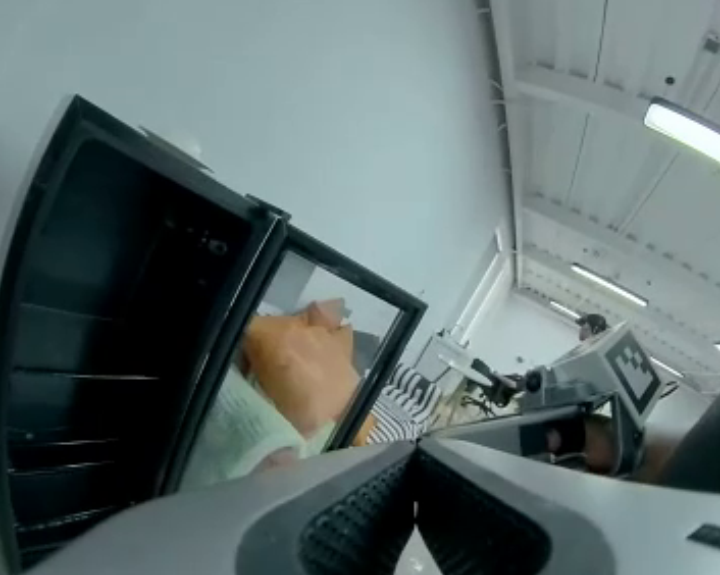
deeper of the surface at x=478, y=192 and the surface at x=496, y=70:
The surface at x=478, y=192.
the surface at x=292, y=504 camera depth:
0.07 m.
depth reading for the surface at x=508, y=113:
2.08 m.
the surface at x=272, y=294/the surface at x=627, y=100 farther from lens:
The surface at x=627, y=100.
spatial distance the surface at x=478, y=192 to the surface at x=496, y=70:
1.04 m.
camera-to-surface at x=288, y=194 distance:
1.18 m.
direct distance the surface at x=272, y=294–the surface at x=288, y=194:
0.71 m.
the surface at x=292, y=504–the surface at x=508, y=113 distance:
2.75 m.
